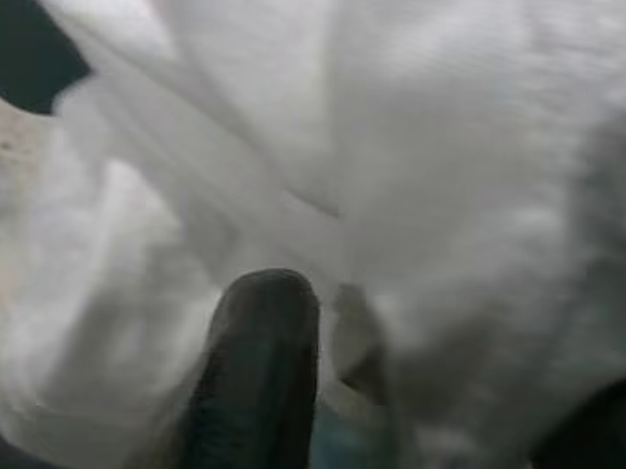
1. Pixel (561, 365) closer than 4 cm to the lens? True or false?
False
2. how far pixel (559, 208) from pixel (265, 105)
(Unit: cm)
4.1
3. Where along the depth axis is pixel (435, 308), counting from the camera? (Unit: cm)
6.7
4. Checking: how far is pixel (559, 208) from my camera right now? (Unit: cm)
6.0
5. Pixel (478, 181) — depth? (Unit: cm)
6.3
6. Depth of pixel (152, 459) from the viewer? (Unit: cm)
6.3
